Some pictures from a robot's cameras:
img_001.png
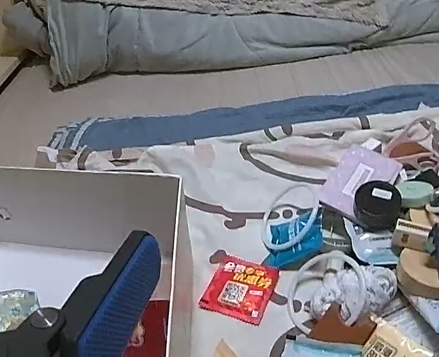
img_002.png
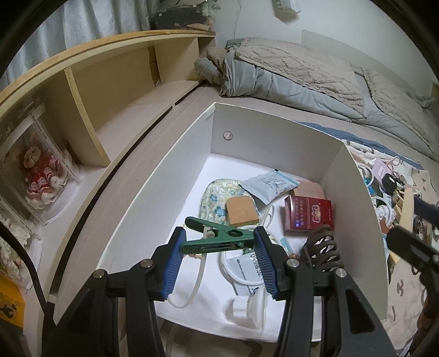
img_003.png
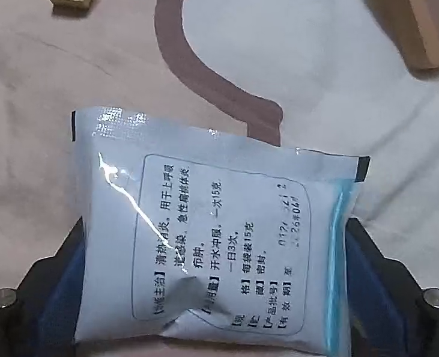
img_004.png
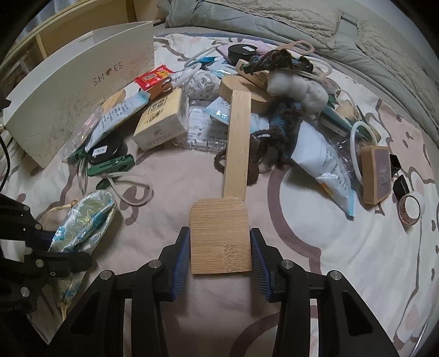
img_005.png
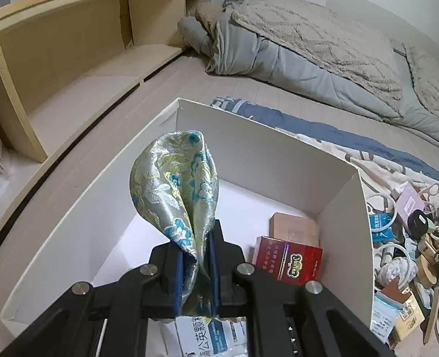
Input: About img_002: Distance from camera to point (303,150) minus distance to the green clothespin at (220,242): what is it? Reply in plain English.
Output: Point (303,150) sits 18.6 centimetres further back.
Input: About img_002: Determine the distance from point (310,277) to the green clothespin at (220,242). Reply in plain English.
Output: It comes to 5.9 centimetres.
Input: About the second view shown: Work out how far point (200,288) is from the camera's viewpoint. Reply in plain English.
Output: Approximately 18.2 centimetres.
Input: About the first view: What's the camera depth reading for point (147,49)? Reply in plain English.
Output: Close to 73.5 centimetres.
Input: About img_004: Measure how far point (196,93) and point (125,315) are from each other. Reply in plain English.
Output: I get 24.0 centimetres.
